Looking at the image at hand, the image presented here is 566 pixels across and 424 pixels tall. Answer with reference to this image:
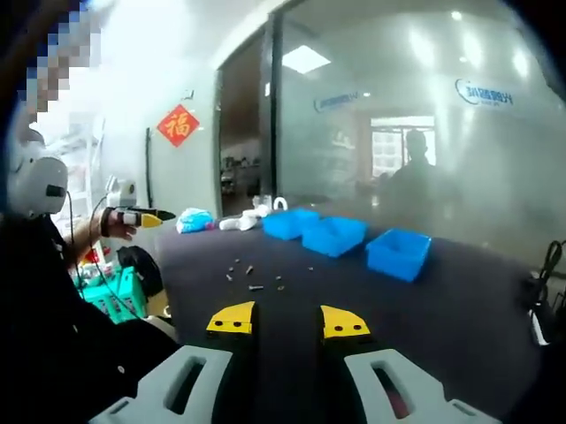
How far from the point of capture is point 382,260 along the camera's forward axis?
13.28 inches

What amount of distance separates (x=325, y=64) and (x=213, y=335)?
1007 mm

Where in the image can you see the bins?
(290, 223)

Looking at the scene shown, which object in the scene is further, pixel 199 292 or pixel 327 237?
pixel 327 237

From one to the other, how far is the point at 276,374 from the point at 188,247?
441 mm

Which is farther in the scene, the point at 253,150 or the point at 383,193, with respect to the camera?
the point at 253,150

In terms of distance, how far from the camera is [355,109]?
2.094 feet

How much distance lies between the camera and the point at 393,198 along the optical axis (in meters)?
0.617

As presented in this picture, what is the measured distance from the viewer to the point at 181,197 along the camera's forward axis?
1.580 m

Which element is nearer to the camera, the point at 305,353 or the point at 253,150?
the point at 305,353

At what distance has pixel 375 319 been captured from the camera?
219mm

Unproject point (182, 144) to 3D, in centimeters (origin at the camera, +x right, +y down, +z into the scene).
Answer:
(-105.1, -70.6, 146.8)

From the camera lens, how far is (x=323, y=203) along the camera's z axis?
87.8cm

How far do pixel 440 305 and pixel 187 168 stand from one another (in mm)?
1943

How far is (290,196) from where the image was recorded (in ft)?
3.400

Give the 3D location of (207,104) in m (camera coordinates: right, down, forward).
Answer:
(-0.860, -1.147, 1.496)

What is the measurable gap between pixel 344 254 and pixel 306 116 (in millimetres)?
717

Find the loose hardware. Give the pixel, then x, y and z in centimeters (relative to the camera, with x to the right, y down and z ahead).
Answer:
[249, 270], at (-8.8, 10.8, 36.7)

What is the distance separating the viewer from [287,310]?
255 millimetres
